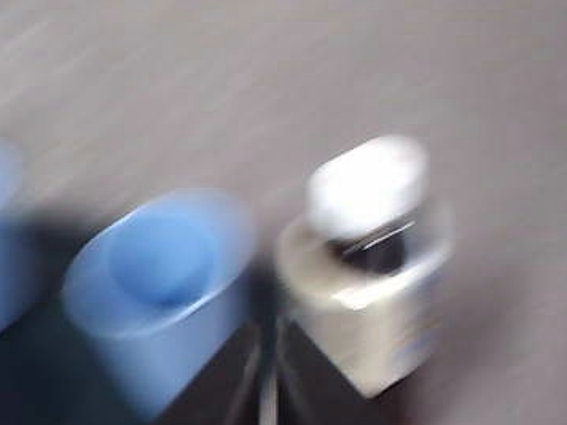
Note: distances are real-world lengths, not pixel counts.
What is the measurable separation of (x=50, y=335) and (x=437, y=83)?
0.382 metres

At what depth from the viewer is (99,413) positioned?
17.42 inches

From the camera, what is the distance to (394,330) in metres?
0.306

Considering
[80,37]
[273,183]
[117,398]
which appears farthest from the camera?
[80,37]

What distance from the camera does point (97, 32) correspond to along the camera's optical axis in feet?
2.359

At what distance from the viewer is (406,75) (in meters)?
0.642

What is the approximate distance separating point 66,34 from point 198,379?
27.07 inches

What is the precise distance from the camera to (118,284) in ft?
1.354

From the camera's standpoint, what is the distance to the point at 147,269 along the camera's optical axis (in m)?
0.430

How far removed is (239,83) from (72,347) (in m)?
0.290

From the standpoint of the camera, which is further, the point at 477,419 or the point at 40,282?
the point at 40,282

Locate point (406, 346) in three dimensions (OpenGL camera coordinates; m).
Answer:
(0.054, -0.059, -0.321)

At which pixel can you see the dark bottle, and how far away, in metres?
(371, 247), 0.288 metres

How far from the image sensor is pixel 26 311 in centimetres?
49.6

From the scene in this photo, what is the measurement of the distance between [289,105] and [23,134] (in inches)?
9.28

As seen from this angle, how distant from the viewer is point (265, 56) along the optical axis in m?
0.673

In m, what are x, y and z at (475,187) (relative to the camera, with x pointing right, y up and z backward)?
(0.145, 0.020, -0.548)
